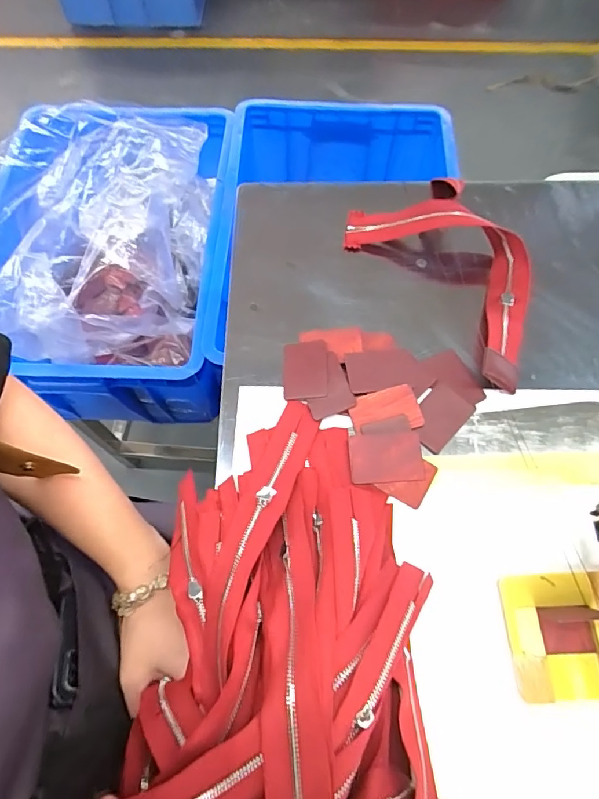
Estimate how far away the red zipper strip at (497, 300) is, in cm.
39.4
